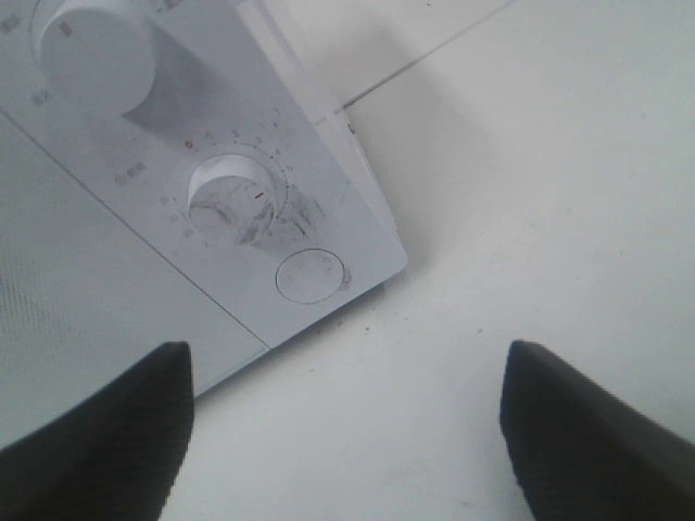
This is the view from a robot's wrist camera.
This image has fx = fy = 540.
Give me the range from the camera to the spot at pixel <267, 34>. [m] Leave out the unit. 0.244
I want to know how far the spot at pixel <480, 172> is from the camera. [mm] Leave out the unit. 341
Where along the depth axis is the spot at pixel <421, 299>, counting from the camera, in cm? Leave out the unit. 29.2
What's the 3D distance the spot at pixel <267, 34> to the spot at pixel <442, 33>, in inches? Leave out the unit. 12.3
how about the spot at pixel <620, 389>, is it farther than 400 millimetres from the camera no
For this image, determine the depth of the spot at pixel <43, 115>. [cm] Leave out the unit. 21.0
